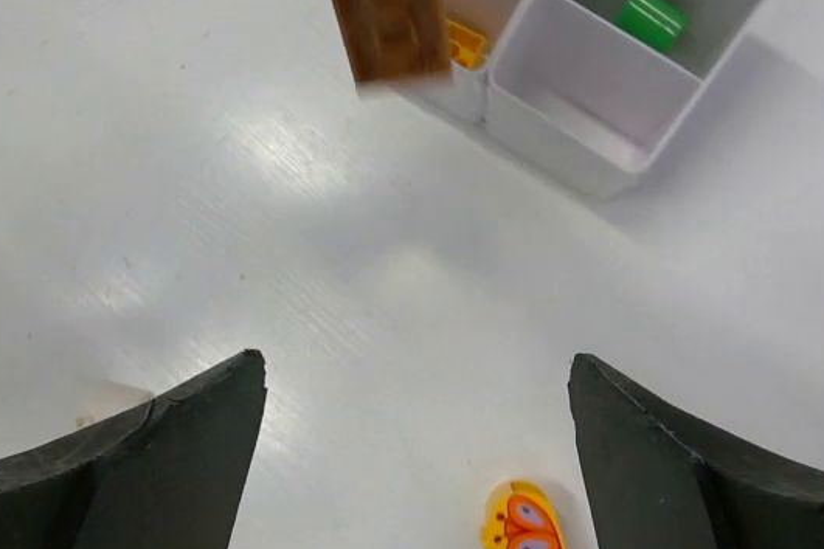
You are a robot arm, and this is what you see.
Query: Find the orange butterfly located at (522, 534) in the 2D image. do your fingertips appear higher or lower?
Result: higher
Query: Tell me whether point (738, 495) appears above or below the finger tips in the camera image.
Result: below
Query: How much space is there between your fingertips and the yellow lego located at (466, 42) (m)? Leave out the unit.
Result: 0.278
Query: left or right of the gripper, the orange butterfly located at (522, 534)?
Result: right
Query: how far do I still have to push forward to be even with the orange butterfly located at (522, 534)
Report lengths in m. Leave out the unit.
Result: 0.027
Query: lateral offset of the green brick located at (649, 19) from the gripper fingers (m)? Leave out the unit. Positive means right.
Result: 0.113
